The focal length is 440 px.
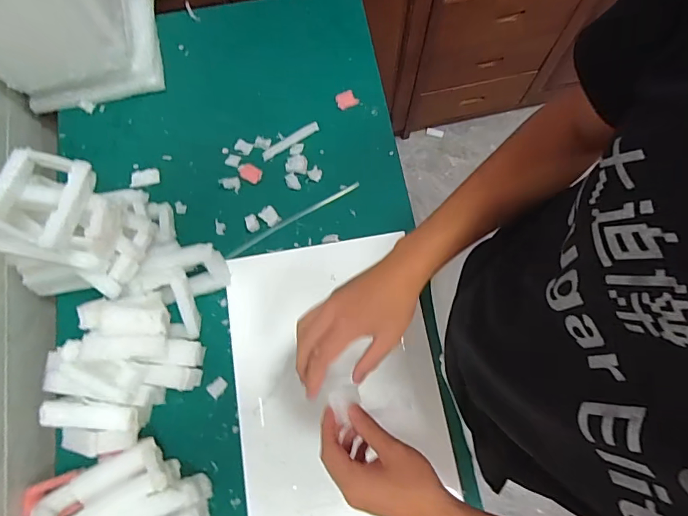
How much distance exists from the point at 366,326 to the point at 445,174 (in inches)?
47.65

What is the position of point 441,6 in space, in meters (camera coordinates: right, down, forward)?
(0.232, -0.595, 1.045)

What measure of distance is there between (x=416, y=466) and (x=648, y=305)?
0.262m

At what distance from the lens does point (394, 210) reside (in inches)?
28.76

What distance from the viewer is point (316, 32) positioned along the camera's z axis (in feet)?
2.702

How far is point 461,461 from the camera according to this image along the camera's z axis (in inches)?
25.36

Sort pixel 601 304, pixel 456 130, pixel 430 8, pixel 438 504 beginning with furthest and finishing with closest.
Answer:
pixel 456 130
pixel 430 8
pixel 438 504
pixel 601 304

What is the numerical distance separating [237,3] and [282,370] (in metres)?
0.677

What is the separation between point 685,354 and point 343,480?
295 mm

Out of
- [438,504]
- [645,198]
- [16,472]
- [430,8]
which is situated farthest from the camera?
[430,8]

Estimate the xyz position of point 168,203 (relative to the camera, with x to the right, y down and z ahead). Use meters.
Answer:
(-0.282, -0.087, 0.709)

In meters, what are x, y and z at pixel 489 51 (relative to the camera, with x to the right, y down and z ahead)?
(0.407, -0.577, 1.233)

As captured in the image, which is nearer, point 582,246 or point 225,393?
point 582,246

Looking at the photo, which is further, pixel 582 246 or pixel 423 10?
pixel 423 10

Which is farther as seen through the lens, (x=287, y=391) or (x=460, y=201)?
(x=287, y=391)

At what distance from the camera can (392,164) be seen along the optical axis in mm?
762

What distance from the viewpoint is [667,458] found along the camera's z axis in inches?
8.45

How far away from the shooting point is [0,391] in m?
0.612

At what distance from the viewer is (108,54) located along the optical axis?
0.692 meters

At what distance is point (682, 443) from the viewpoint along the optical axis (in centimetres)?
20.7

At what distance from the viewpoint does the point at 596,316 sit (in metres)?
0.255

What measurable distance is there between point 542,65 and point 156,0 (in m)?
1.067

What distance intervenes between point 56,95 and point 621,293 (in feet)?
2.808
